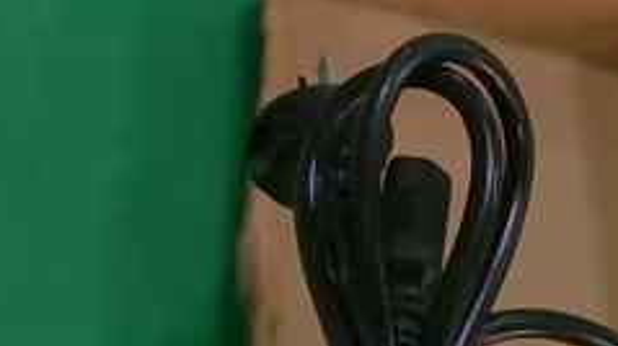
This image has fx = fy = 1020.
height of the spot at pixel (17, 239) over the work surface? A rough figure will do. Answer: 0 mm
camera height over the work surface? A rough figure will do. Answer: 355 mm
